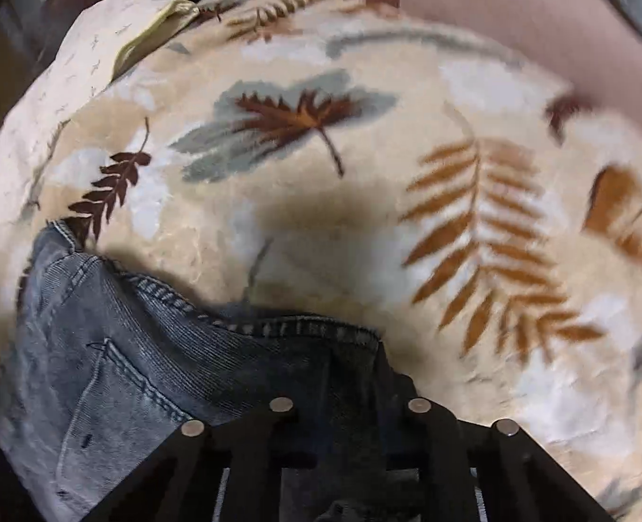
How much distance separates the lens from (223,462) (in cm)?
6.5

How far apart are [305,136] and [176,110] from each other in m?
0.14

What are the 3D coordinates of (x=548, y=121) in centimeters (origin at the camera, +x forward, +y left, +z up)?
(18.2, -20.3, 13.1)

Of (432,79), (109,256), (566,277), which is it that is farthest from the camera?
(432,79)

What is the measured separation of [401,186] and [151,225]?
0.17m

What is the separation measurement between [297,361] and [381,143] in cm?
14.4

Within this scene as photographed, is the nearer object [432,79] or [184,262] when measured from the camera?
[184,262]

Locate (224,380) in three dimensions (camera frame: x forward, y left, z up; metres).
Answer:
(0.114, 0.043, -0.051)

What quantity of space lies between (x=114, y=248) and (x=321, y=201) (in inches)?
6.04

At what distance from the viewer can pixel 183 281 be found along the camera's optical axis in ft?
0.52

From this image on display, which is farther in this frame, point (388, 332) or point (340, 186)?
point (340, 186)

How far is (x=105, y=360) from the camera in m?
0.11

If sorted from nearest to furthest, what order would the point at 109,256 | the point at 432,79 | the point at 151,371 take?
the point at 151,371
the point at 109,256
the point at 432,79

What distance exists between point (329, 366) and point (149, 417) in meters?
0.10

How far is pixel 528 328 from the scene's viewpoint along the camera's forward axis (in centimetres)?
12.8

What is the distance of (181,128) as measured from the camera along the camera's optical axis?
210 millimetres

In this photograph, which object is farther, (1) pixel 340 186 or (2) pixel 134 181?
(2) pixel 134 181

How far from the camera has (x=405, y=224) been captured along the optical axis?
0.517ft

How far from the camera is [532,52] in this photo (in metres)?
0.23

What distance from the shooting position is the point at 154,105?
214 mm

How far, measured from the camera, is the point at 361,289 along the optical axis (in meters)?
0.15

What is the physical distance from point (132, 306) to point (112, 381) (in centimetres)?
4.3

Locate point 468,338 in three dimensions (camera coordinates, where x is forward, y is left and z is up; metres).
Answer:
(0.131, -0.075, -0.040)
